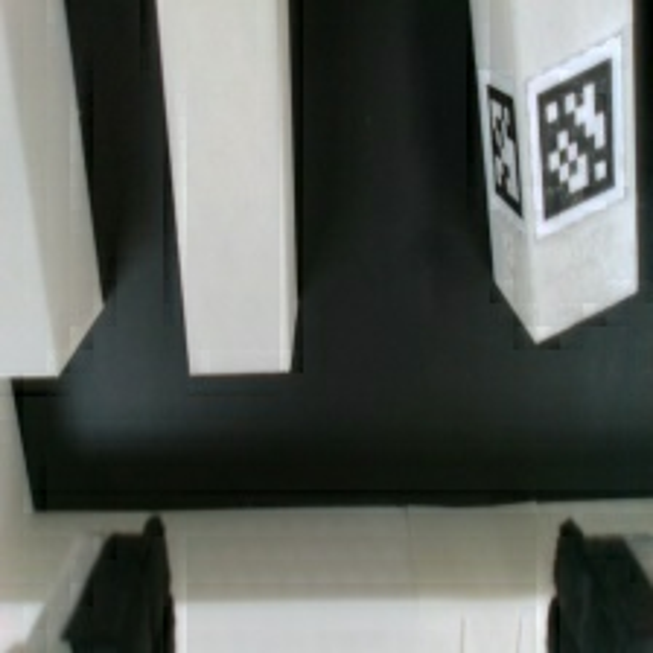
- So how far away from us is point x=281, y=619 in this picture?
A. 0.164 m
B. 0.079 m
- A
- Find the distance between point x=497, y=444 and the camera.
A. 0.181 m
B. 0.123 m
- A
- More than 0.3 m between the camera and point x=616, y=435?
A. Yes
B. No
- B
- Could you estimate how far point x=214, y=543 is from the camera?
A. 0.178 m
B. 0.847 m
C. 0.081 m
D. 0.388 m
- A
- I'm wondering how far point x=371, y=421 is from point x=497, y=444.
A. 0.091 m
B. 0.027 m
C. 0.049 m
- C
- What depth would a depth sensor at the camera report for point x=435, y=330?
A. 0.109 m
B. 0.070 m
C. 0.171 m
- C
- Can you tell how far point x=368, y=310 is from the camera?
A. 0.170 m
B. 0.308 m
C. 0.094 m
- A
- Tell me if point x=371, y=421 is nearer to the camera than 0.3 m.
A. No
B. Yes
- B
